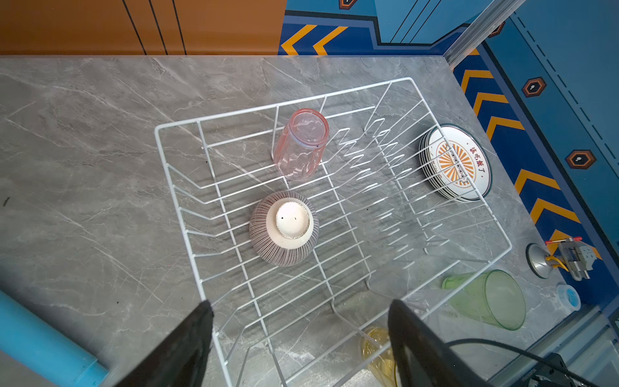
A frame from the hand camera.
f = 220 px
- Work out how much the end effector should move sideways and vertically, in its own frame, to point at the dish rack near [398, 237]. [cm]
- It's 19.9 cm to the right and 18.7 cm down in the gripper's frame.
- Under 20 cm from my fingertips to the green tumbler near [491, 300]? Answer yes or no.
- No
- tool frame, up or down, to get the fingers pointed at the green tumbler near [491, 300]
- Move down.
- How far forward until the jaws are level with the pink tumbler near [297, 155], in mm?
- Approx. 252 mm.
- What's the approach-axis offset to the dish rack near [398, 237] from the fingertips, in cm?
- Roughly 28.5 cm.
